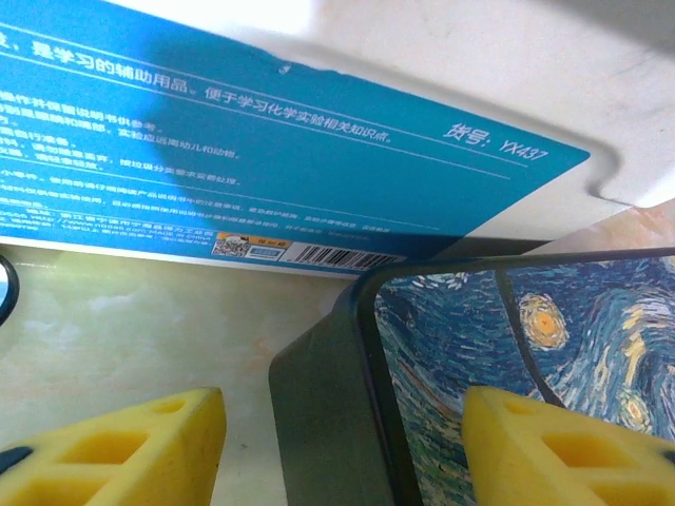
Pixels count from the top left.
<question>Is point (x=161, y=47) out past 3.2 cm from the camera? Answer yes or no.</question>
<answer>Yes</answer>
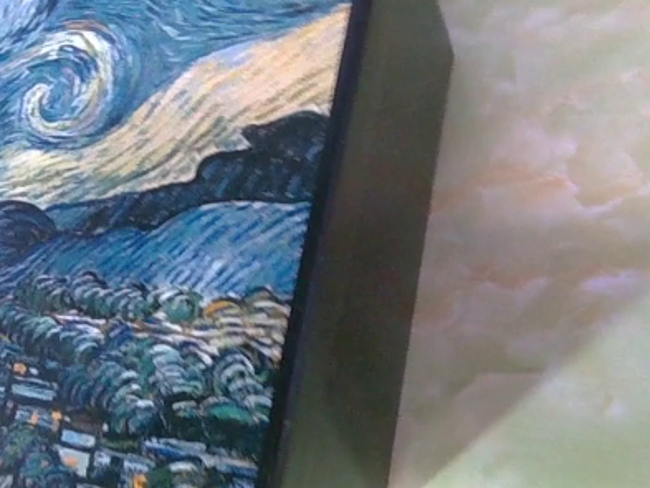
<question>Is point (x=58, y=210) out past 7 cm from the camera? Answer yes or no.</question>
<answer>Yes</answer>
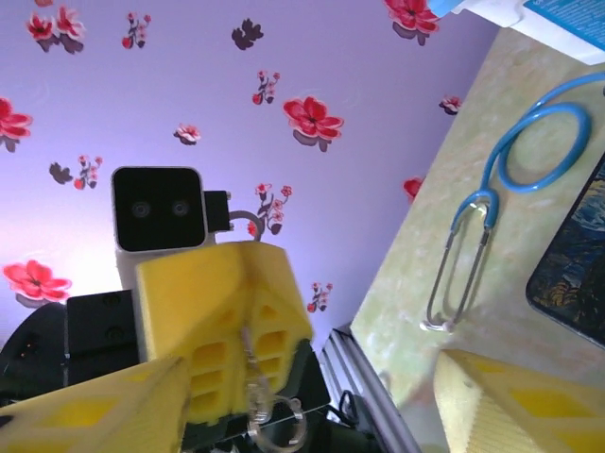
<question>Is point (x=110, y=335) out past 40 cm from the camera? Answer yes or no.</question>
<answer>No</answer>
